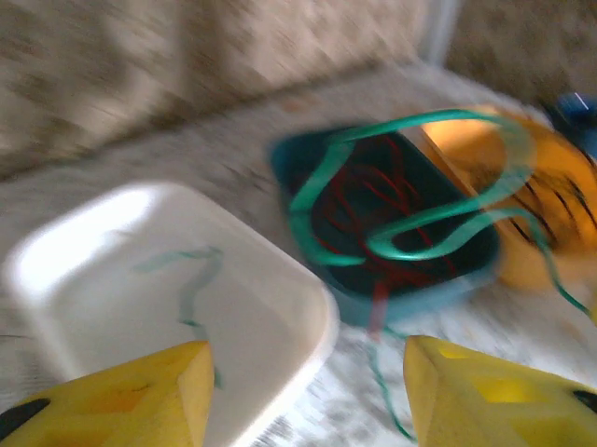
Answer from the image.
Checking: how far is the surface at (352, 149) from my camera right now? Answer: I'd say 0.448 meters.
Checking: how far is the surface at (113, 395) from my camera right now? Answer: I'd say 0.072 meters.
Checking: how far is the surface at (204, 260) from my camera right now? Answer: I'd say 0.362 meters.
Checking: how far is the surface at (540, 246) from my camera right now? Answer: I'd say 0.383 meters.
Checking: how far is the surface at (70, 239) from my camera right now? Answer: I'd say 0.316 meters.
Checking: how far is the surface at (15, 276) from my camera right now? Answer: I'd say 0.271 meters.
